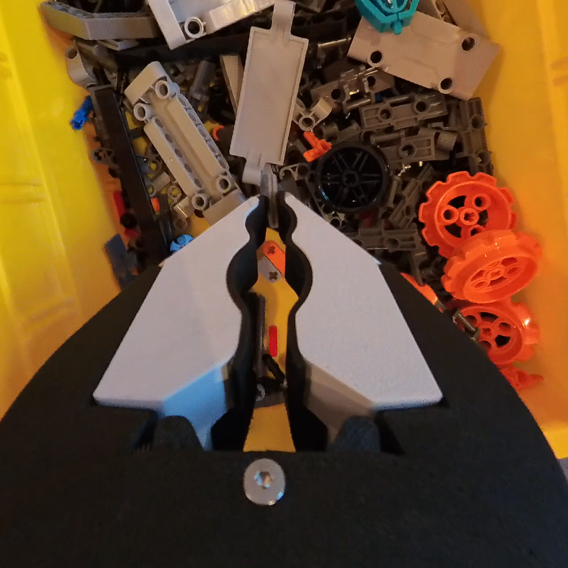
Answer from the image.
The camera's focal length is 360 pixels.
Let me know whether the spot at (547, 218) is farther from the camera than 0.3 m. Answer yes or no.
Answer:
No.
